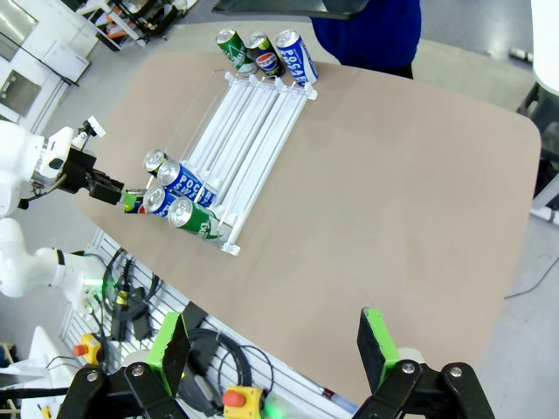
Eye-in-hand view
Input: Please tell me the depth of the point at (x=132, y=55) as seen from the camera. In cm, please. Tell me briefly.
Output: The point at (x=132, y=55) appears at a camera distance of 273.2 centimeters.
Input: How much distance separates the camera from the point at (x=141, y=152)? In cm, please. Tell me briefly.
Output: Relative to the camera, the point at (x=141, y=152) sits at a depth of 80.7 centimeters.
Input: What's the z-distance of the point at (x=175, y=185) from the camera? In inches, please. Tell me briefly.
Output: From the lens, the point at (x=175, y=185) is about 21.3 inches away.
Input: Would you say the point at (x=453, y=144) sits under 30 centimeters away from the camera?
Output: No
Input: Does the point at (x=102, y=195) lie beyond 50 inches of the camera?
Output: No
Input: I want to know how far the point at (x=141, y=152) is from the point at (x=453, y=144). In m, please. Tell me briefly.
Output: Measured in 3D, the distance from the point at (x=141, y=152) to the point at (x=453, y=144) is 0.756 meters.
